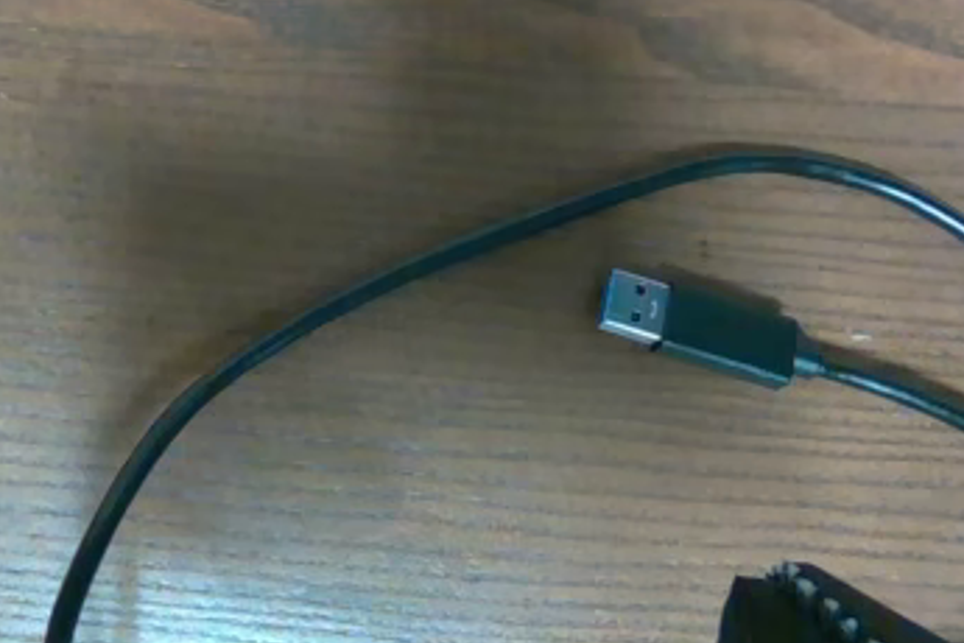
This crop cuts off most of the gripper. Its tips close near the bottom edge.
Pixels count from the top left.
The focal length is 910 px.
> Moving forward 0.04 m along where it's aimed, does the hand stay short of the black USB plug? Yes or no?
Yes.
> quick check: the black USB plug left or right of the tool tip
Right.
